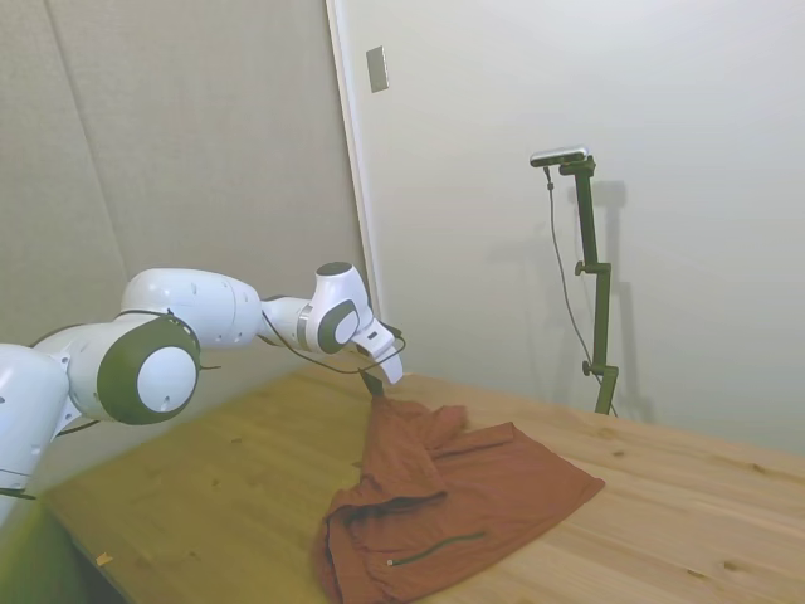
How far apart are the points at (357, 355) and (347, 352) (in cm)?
4.1
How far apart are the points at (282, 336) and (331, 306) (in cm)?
10.9
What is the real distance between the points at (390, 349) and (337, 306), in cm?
15.7
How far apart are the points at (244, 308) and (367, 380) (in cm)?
47.5
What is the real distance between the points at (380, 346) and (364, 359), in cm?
8.3
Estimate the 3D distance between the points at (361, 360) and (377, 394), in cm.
11.4
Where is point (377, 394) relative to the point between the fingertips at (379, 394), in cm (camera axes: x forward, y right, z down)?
-1.6, -0.2, -0.3
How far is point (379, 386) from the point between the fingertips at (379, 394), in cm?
3.3
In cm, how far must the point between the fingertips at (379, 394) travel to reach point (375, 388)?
4.1
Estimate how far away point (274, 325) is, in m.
0.900
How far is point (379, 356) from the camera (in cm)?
96.5
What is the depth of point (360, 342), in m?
0.962
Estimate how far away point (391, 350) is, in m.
0.977
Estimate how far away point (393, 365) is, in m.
0.978
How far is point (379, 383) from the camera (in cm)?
109.1
